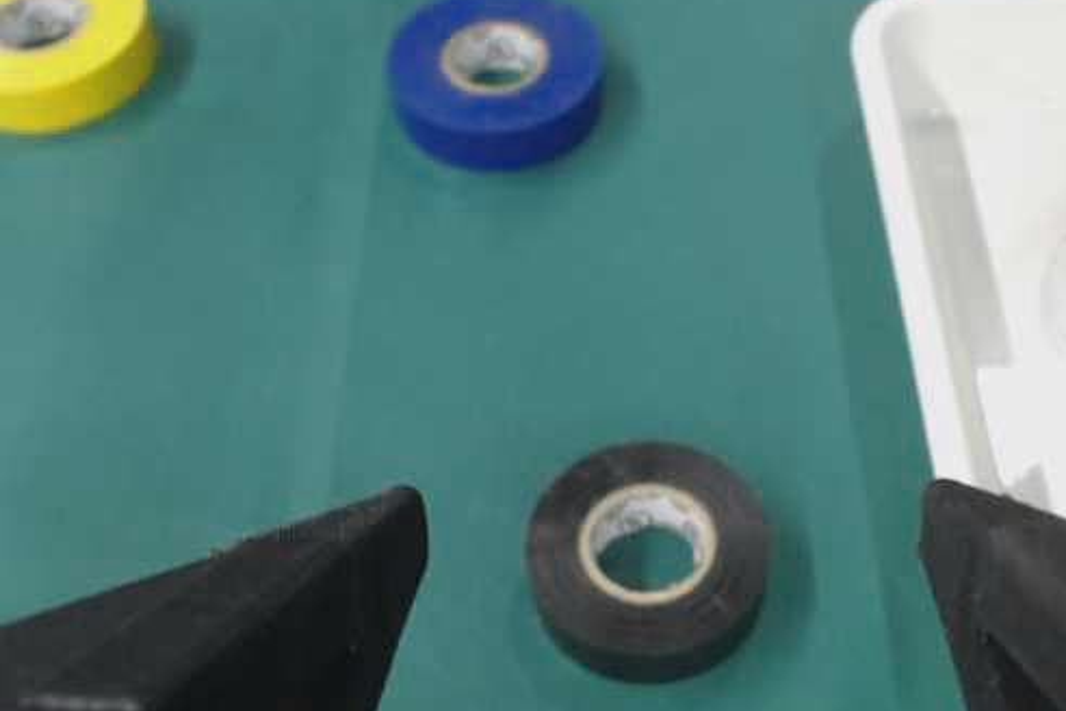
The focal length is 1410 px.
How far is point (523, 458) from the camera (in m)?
0.421
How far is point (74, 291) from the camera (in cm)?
45.5
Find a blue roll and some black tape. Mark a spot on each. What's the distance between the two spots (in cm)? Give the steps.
Blue roll: pixel (499, 70), depth ~ 51.1 cm
Black tape: pixel (677, 638), depth ~ 36.9 cm
Offset in the image plane ~ 20.1 cm
Depth offset = 51.1 - 36.9 = 14.2 cm
Total distance = sqrt(offset in the image plane**2 + depth offset**2) = sqrt(20.1**2 + 14.2**2) = 24.6 cm
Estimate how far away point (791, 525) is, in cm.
40.8
